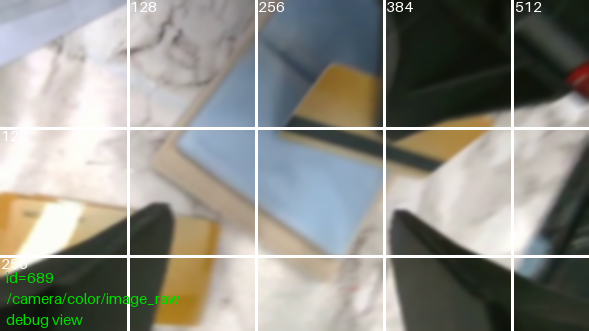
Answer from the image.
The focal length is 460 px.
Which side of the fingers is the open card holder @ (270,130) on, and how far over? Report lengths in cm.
left: 0.6
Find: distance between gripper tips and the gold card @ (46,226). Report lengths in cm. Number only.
11.7
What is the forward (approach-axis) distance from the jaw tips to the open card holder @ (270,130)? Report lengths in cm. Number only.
7.3
